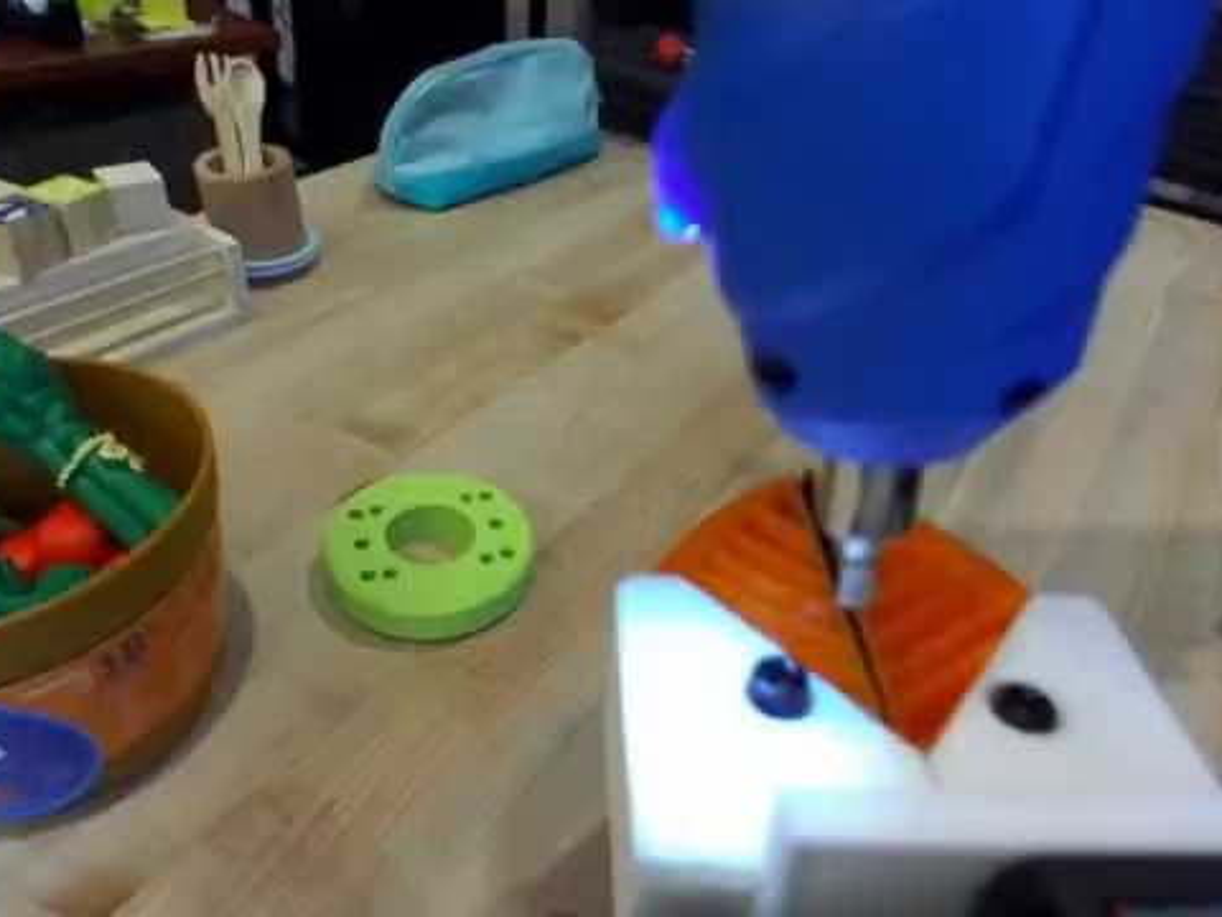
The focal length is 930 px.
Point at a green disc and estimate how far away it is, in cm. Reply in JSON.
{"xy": [428, 536], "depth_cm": 40.8}
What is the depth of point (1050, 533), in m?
0.452
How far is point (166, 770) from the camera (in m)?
0.316
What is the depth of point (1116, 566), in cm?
43.6
